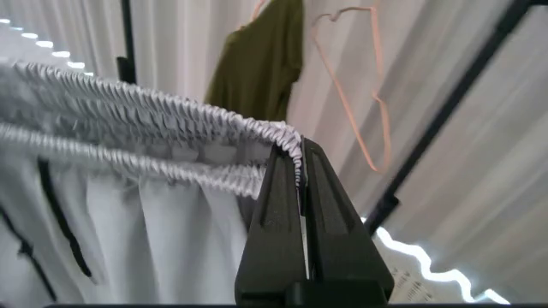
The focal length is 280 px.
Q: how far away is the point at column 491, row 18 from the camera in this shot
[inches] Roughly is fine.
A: Its depth is about 32 inches.
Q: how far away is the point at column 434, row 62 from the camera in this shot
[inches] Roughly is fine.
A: Its depth is about 37 inches.
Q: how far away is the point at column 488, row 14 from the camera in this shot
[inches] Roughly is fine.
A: Its depth is about 32 inches.
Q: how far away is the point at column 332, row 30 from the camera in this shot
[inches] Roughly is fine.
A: Its depth is about 42 inches.
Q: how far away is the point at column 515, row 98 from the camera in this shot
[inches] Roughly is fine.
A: Its depth is about 35 inches.
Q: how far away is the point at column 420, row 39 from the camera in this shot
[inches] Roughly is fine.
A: Its depth is about 37 inches.
